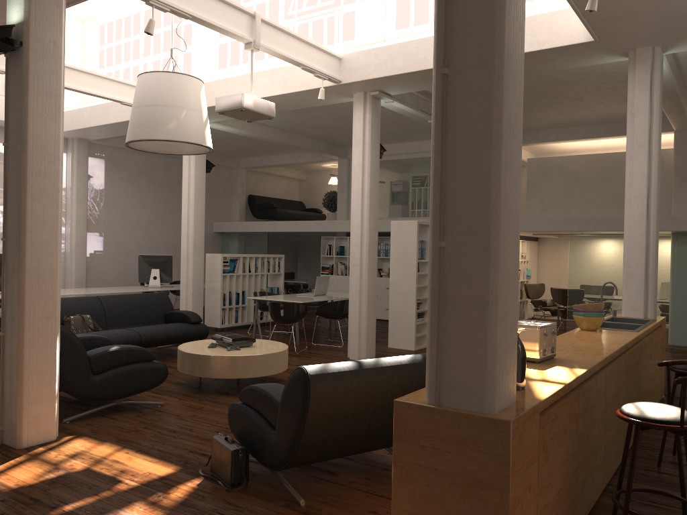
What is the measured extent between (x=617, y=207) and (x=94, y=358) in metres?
13.0

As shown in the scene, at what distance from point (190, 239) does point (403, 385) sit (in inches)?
387

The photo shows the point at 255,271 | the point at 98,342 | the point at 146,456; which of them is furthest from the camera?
the point at 255,271

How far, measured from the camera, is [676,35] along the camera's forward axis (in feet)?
26.1

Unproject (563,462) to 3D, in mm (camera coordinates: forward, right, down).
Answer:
(3905, 1442, 1345)

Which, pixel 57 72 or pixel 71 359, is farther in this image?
pixel 71 359

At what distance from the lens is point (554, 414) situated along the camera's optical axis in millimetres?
3698

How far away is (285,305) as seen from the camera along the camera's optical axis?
11.6 meters

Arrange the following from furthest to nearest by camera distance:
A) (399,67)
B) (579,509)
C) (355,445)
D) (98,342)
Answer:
1. (399,67)
2. (98,342)
3. (355,445)
4. (579,509)

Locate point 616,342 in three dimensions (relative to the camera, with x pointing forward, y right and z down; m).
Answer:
(5.88, 2.70, 0.85)

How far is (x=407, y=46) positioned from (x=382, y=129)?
6.16 m

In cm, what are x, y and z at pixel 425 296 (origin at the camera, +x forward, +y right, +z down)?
(1274, 175, 84)

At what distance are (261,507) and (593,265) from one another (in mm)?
11902

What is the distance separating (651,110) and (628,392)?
4.44m

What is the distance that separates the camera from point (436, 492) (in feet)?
10.7

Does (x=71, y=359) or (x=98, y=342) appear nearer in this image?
(x=71, y=359)

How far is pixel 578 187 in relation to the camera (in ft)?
51.0

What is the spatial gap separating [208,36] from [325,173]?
1081 centimetres

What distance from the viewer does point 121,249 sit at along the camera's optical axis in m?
18.1

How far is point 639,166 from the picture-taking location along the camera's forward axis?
8.43 metres

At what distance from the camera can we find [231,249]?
21159 mm

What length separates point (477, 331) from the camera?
10.4 ft
